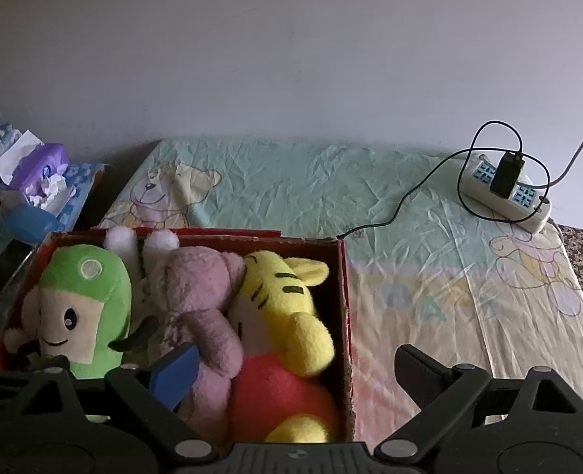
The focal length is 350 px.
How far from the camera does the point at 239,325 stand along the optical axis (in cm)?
24.4

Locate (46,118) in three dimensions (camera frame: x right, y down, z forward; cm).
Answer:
(-57.6, -29.0, 65.0)

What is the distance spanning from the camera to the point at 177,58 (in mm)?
561

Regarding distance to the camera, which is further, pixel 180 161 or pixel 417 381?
pixel 180 161

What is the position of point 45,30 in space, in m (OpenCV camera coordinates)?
(-0.508, -0.439, 0.498)

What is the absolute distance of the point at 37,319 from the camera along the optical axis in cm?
23.1

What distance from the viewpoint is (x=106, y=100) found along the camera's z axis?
2.040ft

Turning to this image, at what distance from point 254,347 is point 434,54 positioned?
0.547 metres

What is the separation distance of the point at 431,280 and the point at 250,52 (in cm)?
46.7

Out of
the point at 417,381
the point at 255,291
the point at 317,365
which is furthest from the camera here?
the point at 255,291

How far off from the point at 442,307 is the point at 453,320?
22mm

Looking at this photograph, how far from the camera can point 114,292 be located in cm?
21.2

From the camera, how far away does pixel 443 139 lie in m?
0.618

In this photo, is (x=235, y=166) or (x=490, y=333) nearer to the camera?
(x=490, y=333)

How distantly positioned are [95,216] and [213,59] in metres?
0.457

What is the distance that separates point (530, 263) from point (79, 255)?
22.08 inches

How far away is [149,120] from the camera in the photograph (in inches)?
25.74

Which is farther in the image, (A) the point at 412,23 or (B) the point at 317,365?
(A) the point at 412,23

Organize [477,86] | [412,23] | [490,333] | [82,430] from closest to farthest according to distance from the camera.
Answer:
[82,430]
[490,333]
[412,23]
[477,86]

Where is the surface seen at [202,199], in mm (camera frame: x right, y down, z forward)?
(-138, -60, 535)

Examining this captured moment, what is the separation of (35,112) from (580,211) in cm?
134.9

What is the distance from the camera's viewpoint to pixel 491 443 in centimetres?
5.0

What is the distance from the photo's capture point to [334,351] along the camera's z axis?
9.50 inches
